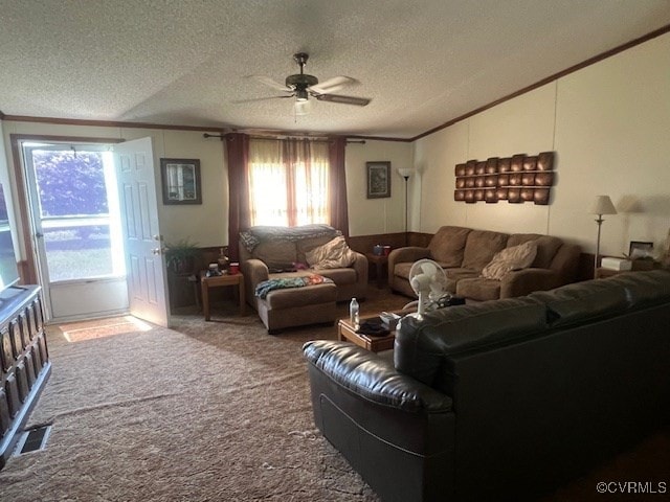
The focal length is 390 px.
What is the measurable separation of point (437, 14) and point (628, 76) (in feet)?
6.93

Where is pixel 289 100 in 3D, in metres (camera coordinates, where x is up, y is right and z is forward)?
(1.61, -0.49, 4.18)

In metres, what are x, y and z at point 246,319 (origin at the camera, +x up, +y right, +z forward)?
(-0.76, -0.99, 4.34)

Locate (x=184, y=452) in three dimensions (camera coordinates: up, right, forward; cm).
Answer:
(-110, -82, 213)

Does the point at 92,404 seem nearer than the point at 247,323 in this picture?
Yes

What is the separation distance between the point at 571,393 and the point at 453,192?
164 inches

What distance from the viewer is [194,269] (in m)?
4.85

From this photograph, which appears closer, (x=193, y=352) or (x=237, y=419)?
(x=237, y=419)

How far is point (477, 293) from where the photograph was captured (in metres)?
3.92

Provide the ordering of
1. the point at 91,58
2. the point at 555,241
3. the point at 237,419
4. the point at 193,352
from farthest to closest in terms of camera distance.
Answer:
1. the point at 555,241
2. the point at 193,352
3. the point at 91,58
4. the point at 237,419

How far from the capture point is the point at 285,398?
104 inches

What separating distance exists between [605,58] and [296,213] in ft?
12.5

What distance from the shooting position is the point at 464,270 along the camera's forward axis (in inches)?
186

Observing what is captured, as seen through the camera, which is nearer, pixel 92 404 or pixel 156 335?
pixel 92 404

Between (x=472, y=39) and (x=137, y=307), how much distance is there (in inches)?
172

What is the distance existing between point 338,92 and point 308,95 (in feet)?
3.38

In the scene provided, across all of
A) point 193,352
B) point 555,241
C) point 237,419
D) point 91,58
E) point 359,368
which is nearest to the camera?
point 359,368

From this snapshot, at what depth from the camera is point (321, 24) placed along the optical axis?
2.72 meters

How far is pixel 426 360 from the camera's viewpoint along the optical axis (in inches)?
55.0

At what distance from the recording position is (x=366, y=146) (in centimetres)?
589

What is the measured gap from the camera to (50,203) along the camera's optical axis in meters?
4.28

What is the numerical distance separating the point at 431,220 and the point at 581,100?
251 centimetres

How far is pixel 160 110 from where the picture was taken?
13.5 ft
